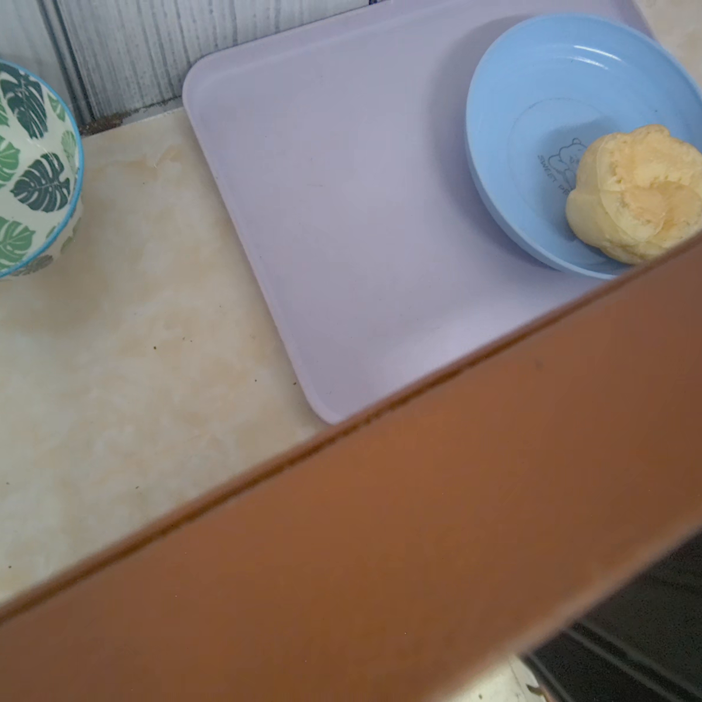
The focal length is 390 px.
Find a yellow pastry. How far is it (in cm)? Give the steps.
Pixel: (645, 176)
Opposite edges: (619, 260), (664, 126)
Apparent size = sqrt((664 - 619)^2 + (260 - 126)^2) = 141 px
True size: about 9.3 cm
Depth = focal length * true size / apparent size = 390 * 9.3 / 141 = 25.7 cm
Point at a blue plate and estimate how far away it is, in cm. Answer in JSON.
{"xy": [571, 79], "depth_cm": 31.2}
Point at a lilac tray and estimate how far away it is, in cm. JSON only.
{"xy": [325, 110], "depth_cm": 29.1}
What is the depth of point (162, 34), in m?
0.25
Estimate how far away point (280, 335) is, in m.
0.26
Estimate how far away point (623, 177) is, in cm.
26.0
